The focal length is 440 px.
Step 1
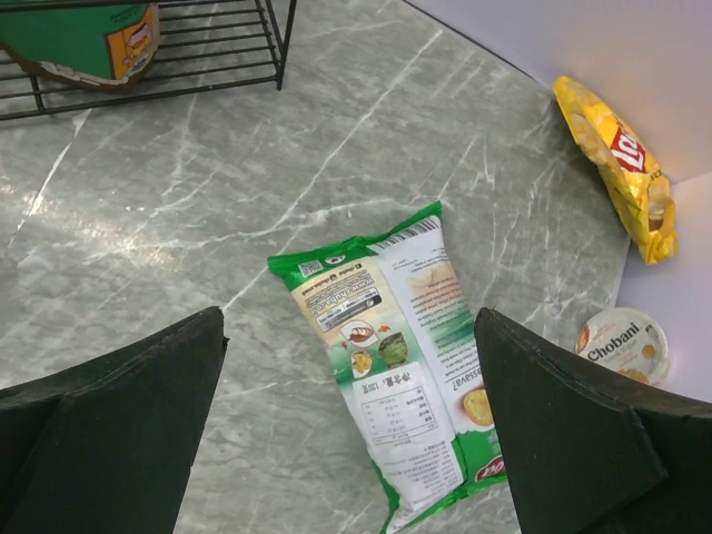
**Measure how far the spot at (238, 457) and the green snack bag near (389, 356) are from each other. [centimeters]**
17.2 centimeters

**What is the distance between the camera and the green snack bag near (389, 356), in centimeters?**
36.2 centimeters

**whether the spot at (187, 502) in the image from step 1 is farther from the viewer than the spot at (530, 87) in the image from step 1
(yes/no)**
No

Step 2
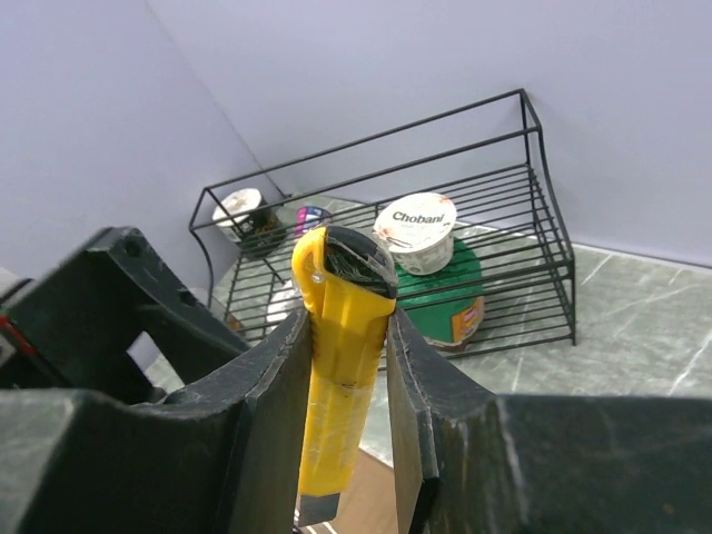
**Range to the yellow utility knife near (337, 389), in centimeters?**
15.2 centimeters

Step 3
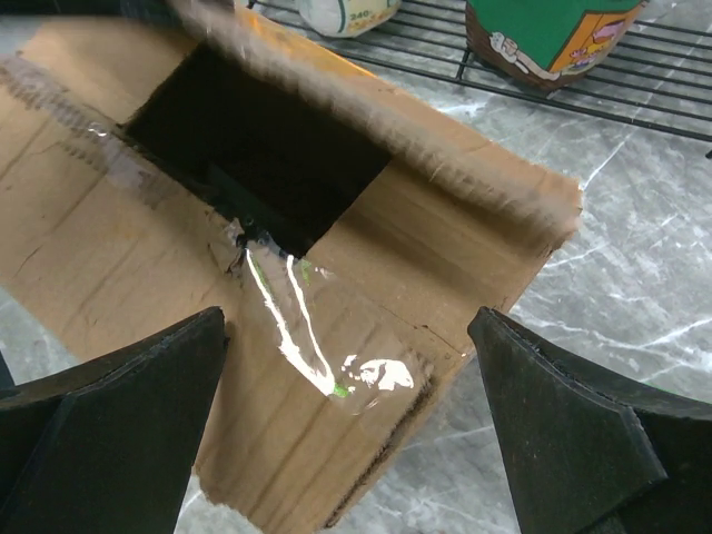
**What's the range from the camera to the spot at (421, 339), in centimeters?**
14.8 centimeters

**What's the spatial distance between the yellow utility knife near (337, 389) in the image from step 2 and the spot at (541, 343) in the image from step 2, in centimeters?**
46.8 centimeters

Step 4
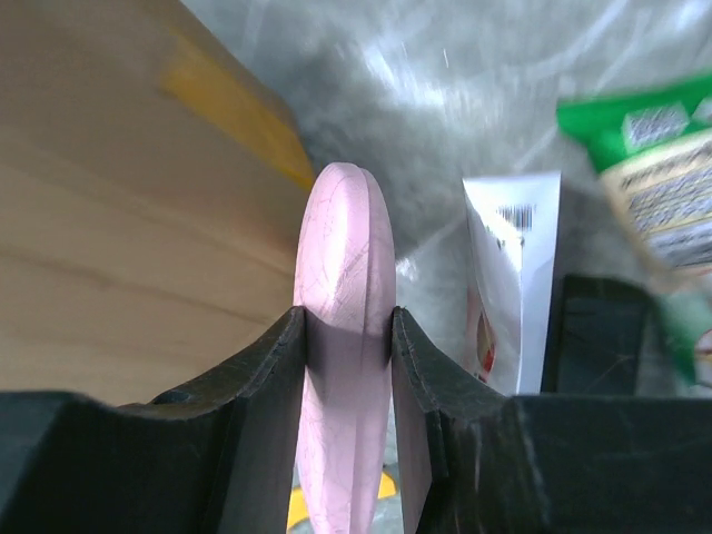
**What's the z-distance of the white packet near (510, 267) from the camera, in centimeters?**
18.7 centimeters

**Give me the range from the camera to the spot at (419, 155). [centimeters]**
25.7 centimeters

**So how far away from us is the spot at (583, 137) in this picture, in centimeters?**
18.8 centimeters

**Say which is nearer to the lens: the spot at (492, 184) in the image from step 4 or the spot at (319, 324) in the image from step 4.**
The spot at (319, 324) in the image from step 4

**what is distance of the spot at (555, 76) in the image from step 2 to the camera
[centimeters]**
46.0 centimeters

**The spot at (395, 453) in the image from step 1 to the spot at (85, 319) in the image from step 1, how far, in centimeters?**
28.9 centimeters

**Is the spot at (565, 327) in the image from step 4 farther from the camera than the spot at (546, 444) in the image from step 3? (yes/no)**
Yes

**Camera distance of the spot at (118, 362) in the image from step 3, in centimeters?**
9.6 centimeters

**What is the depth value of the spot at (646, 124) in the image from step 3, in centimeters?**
35.3 centimeters

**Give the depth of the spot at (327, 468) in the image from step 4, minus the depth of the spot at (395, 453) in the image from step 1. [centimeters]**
-20.8 centimeters

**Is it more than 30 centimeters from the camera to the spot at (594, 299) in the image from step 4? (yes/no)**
No

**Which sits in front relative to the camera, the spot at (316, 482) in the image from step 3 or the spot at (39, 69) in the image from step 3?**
The spot at (316, 482) in the image from step 3

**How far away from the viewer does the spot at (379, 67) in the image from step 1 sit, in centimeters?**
48.4 centimeters

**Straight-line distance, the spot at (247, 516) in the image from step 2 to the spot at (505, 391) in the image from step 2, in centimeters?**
51.5 centimeters

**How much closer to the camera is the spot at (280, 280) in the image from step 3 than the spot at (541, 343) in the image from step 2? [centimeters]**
40.0 centimeters

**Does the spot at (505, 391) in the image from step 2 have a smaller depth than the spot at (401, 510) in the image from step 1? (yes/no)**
No

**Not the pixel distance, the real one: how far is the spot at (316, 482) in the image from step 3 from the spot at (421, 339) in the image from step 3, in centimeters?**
5.6 centimeters

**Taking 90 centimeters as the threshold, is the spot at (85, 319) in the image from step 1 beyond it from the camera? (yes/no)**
No

